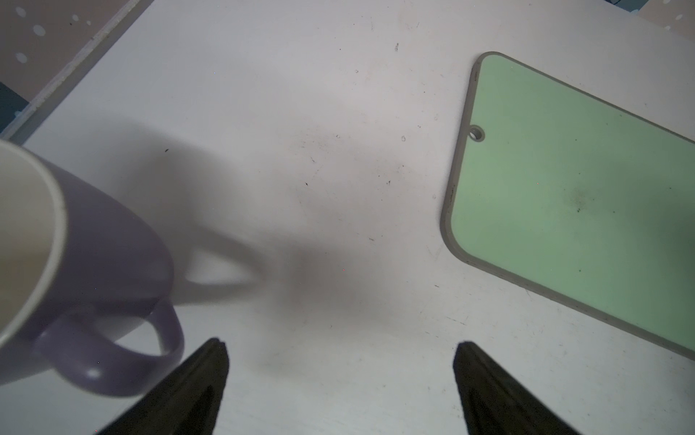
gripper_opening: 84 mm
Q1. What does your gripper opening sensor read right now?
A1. 84 mm

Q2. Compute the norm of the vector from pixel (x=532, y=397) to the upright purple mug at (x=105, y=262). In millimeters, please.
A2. 153mm.

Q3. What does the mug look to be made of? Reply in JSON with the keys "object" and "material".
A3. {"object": "mug", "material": "ceramic"}

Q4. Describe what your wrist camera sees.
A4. A purple mug with a cream interior and a green board with a grey edge sit on a speckled white surface, with two dark gripper fingers at the bottom of the view.

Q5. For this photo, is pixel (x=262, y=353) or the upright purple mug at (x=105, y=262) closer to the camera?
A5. The upright purple mug at (x=105, y=262).

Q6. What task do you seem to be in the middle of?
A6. Probably picking up a mug

